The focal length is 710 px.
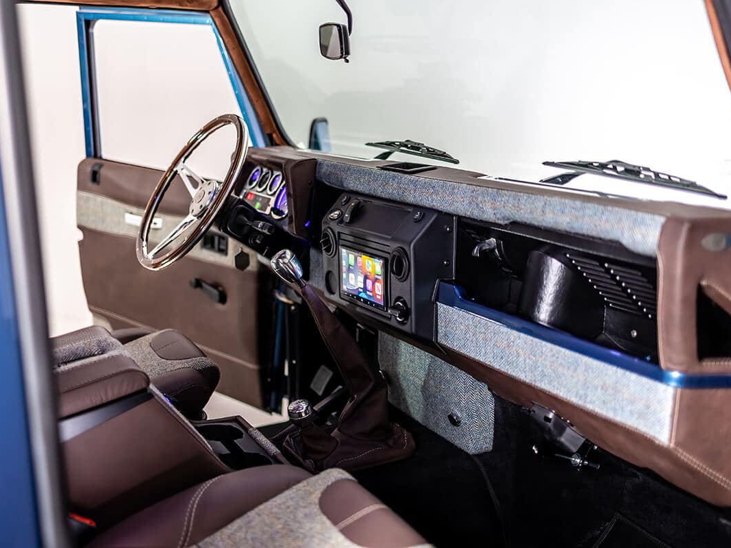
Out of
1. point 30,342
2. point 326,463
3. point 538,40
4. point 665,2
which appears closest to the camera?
point 30,342

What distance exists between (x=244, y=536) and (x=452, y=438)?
131 cm

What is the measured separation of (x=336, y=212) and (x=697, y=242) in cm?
118

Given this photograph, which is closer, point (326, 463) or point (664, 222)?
point (664, 222)

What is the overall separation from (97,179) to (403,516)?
202 centimetres

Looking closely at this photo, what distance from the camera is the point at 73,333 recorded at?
1733 millimetres

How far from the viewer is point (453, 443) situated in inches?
91.0

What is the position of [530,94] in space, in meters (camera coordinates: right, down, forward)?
(0.46, -0.50, 1.99)

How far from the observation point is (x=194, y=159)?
139 inches

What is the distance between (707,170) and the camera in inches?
61.9

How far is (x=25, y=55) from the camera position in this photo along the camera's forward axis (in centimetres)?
80

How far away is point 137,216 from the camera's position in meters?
3.02

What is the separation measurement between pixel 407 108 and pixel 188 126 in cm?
139

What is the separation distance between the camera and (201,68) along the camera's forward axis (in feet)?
10.8

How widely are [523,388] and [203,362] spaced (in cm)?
101

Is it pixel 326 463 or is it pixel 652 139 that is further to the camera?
pixel 326 463

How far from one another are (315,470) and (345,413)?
21 cm

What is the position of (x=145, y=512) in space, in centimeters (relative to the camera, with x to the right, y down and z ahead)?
(-37, 40, 119)

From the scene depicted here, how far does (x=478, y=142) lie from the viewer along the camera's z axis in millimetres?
2226

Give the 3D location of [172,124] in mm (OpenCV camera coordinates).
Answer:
(-946, -736, 3509)

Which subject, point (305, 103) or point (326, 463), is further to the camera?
point (305, 103)

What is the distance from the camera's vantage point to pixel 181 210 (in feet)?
9.24

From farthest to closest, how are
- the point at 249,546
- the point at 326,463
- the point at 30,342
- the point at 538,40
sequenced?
the point at 326,463
the point at 538,40
the point at 249,546
the point at 30,342
